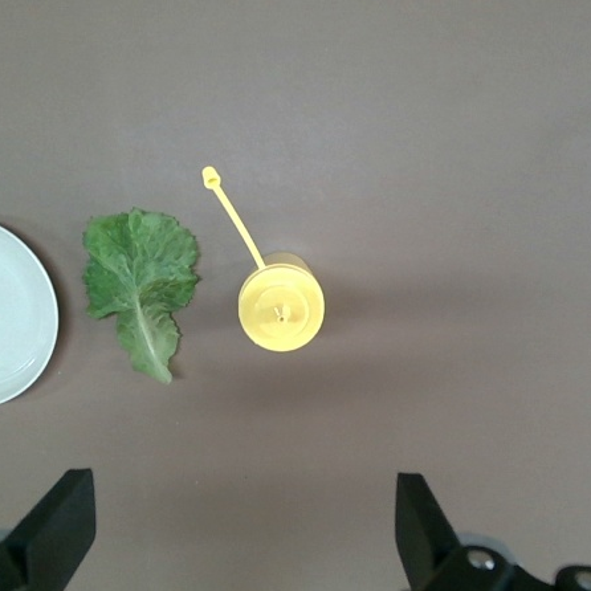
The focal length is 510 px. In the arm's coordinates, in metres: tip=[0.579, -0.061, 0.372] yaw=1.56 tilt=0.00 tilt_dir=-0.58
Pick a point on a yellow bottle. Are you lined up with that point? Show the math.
Yellow bottle: at (282, 300)
Spot straight below the gripper: (266, 347)
Offset right in the image ≈ 0.012 m
Offset up in the image ≈ 0.035 m
Image right, in the arm's axes = (cos(yaw), sin(yaw)) = (cos(1.56), sin(1.56)) = (0.011, 1.000)
Image up, in the arm's axes = (-sin(yaw), cos(yaw)) = (-1.000, 0.011)
Move = offset right * image right + offset up * image up = 0.012 * (0.011, 1.000) + 0.035 * (-1.000, 0.011) = (-0.035, 0.012) m
New position = tip + move = (0.579, -0.061) + (-0.035, 0.012) = (0.544, -0.049) m
Distance to move = sqrt((-0.035)^2 + 0.012^2) = 0.037 m
Lined up (within 0.02 m)? 0.037 >= 0.02, so no
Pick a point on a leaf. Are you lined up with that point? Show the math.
Leaf: at (141, 277)
Spot straight below the gripper: (266, 347)
Offset right in the image ≈ -0.128 m
Offset up in the image ≈ 0.041 m
Image right, in the arm's axes = (cos(yaw), sin(yaw)) = (cos(1.56), sin(1.56)) = (0.011, 1.000)
Image up, in the arm's axes = (-sin(yaw), cos(yaw)) = (-1.000, 0.011)
Move = offset right * image right + offset up * image up = -0.128 * (0.011, 1.000) + 0.041 * (-1.000, 0.011) = (-0.042, -0.128) m
New position = tip + move = (0.579, -0.061) + (-0.042, -0.128) = (0.537, -0.189) m
Distance to move = sqrt((-0.042)^2 + (-0.128)^2) = 0.135 m
Lined up (within 0.02 m)? 0.135 >= 0.02, so no
